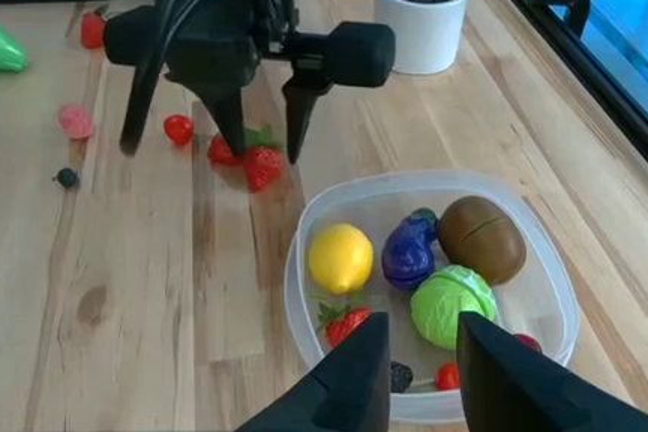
Is the yellow lemon at 339,249 narrow enough to fit in a gripper that opens to 0.69in? True or false?
false

Would a person carrying the yellow lemon at 339,249 over to the green ball at 453,293 have to move it toward the right or the left side of the photo?
right

Is the width of the purple fruit at 407,254 greater than 0.56in? True or false?
true

